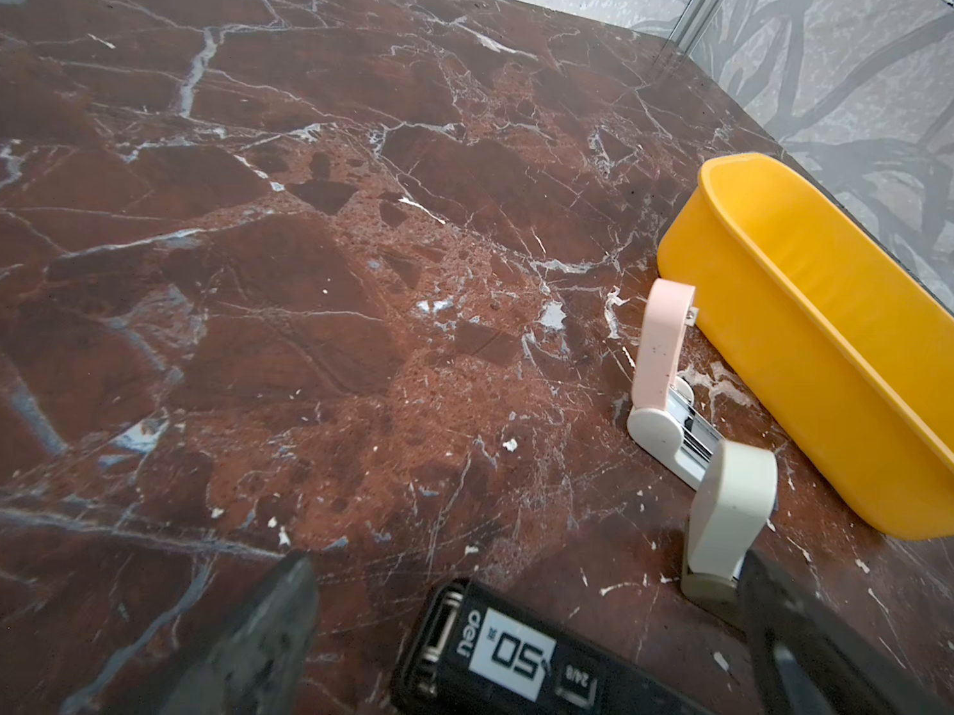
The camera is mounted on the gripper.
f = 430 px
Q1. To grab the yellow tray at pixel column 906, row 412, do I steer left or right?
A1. Pretty sure it's right.

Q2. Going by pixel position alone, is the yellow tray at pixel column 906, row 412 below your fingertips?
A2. No.

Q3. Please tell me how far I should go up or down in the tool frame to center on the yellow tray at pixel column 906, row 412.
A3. The gripper should go 3.5 cm down.

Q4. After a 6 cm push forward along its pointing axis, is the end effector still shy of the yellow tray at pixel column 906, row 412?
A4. Yes.

